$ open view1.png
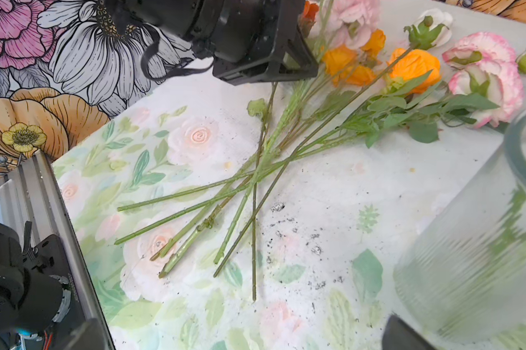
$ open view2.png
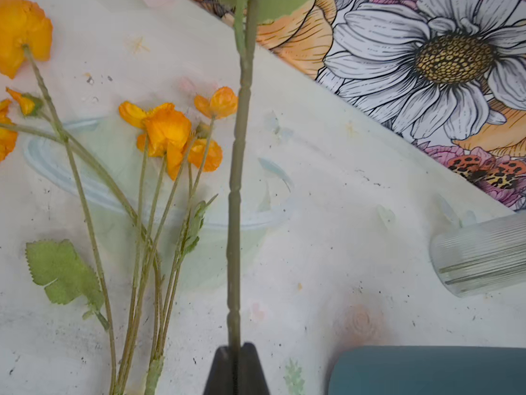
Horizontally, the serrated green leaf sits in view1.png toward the right.
